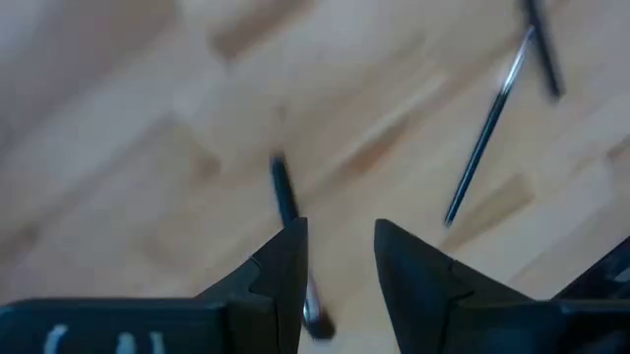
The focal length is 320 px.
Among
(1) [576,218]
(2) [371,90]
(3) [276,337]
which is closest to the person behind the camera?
(3) [276,337]

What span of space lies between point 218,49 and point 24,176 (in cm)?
12.8

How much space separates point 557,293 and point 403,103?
9.54 inches

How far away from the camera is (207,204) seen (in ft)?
0.66

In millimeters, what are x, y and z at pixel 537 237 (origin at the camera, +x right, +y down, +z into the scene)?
(189, 49, 270)

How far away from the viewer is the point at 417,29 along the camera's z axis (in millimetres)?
202

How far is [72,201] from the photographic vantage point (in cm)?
18.2

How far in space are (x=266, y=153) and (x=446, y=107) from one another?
0.419 feet

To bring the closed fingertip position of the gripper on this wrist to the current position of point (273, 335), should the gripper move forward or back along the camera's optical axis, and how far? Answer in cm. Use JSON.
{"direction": "back", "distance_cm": 5.5}

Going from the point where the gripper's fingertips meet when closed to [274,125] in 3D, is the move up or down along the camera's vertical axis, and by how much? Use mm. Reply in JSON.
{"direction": "up", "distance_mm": 53}

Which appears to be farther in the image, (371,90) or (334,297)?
(334,297)

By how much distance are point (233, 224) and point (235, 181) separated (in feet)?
0.10

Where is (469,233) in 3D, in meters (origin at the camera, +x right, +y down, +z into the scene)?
(0.121, 0.043, 0.253)

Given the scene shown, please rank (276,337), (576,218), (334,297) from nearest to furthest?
(276,337) < (334,297) < (576,218)

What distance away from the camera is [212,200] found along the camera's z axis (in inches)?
7.90

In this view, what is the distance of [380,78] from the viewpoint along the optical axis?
204 mm

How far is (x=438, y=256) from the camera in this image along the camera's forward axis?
0.256 feet

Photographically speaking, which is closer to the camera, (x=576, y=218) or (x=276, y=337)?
(x=276, y=337)

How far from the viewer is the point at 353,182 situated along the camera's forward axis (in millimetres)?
219

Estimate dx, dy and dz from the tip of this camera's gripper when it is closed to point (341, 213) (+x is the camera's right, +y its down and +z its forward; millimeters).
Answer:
(7, 5, 114)

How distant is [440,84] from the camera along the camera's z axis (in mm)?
215

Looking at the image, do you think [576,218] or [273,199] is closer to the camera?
[273,199]

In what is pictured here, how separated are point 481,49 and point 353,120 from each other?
0.10 metres

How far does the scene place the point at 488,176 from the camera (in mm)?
243

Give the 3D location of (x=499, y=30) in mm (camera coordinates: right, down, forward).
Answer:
(124, -101, 214)

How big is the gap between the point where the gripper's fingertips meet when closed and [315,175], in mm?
105
